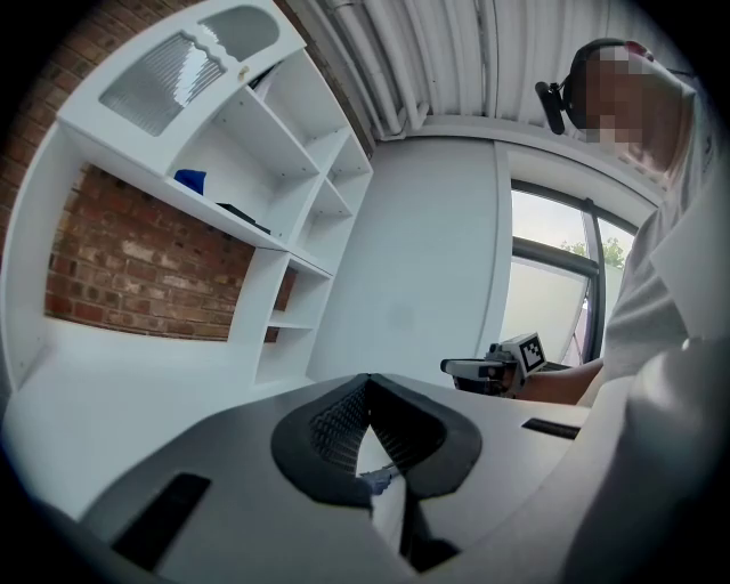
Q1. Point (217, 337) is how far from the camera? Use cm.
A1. 61.2 cm.

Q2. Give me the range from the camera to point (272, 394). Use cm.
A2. 52.0 cm.

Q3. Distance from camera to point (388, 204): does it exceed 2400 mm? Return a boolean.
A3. False

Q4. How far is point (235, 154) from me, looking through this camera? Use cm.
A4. 43.3 cm.

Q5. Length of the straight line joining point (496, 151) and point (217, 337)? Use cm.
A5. 218.2 cm.

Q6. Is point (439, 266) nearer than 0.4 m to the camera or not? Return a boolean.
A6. False

